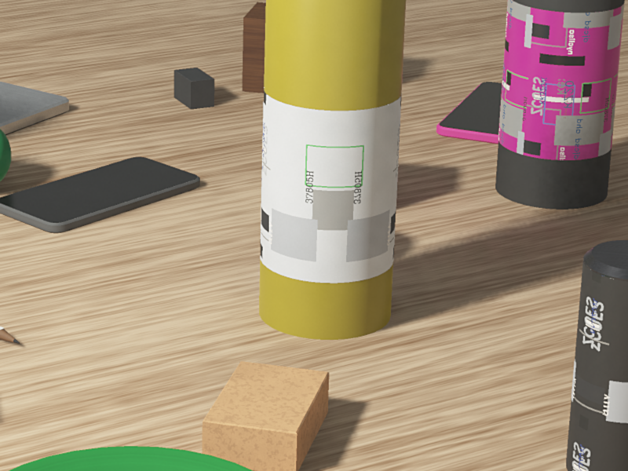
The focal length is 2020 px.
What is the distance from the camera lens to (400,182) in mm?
1594

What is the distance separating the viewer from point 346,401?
122.0 centimetres

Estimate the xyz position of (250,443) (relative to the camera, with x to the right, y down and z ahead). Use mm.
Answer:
(-35, 116, 1127)

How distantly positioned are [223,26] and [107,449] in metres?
0.97

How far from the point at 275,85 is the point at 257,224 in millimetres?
250

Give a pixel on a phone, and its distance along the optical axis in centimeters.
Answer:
(96, 194), 152.3 centimeters

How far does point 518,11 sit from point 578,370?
1.541ft

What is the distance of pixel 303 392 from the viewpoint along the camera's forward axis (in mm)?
1167

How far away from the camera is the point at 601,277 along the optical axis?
42.46 inches

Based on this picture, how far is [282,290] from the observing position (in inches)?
51.30

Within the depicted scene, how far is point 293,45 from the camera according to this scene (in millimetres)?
1242

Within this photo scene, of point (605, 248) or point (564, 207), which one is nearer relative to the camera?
point (605, 248)

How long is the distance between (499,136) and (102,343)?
42.1 cm

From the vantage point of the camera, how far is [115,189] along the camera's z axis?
153.4 cm

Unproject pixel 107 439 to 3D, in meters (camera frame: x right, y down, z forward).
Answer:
(-0.119, 0.118, 1.164)

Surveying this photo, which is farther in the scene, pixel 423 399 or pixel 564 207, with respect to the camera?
pixel 564 207

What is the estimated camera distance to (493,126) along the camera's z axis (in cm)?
170.8

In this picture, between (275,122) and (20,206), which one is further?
(20,206)
